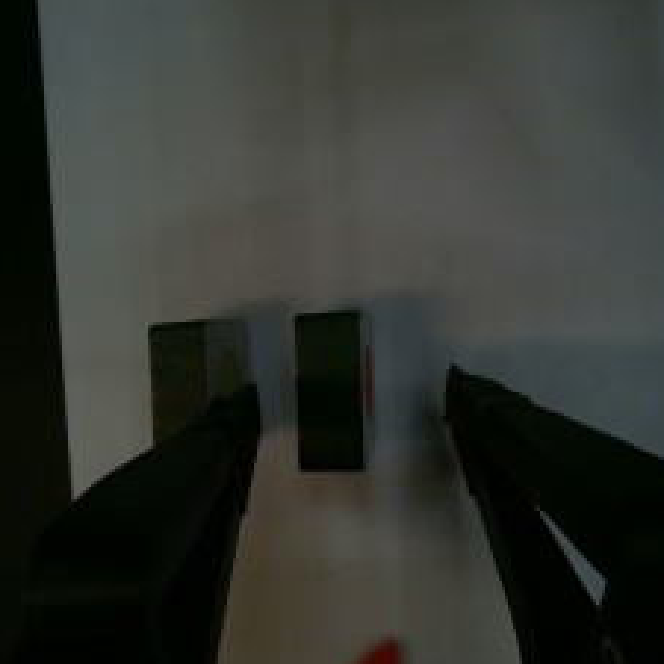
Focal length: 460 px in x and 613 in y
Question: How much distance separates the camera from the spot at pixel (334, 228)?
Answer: 0.177 metres

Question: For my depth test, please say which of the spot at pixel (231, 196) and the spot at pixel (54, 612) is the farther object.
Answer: The spot at pixel (231, 196)

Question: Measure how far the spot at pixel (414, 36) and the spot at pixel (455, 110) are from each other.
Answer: 0.026 metres

